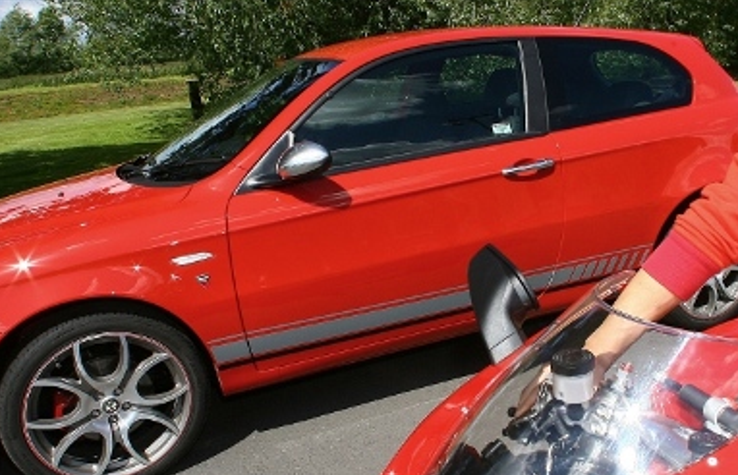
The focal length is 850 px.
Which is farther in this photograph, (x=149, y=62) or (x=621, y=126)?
(x=149, y=62)

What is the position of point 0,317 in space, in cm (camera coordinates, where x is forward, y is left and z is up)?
(343, 138, -31)

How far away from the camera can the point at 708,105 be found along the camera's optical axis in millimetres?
4564

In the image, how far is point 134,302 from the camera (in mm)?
3638

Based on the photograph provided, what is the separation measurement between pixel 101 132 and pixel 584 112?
19.6 meters

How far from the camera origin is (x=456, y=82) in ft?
14.0

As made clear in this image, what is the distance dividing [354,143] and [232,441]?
1472 millimetres

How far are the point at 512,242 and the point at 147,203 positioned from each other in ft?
5.48

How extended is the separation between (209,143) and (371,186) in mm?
866

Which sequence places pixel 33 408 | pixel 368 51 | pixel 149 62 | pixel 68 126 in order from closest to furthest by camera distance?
pixel 33 408
pixel 368 51
pixel 149 62
pixel 68 126

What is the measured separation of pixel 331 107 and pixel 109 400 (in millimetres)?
1601

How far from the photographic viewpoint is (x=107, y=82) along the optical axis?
1866cm

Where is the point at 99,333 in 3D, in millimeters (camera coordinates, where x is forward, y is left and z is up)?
(3571, 1068, -389)

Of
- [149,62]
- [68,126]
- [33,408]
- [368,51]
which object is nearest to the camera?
[33,408]

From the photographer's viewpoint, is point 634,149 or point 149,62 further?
point 149,62

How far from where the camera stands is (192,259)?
144 inches

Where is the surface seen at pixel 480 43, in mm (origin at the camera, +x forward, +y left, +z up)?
(4349, -574, 986)

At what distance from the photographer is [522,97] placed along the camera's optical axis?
168 inches

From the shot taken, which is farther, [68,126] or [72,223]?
[68,126]

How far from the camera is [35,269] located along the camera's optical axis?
3.50 metres

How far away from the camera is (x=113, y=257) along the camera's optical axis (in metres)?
3.57

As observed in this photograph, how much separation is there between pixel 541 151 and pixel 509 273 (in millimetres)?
2365

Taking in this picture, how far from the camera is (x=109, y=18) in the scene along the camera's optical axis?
55.3 feet
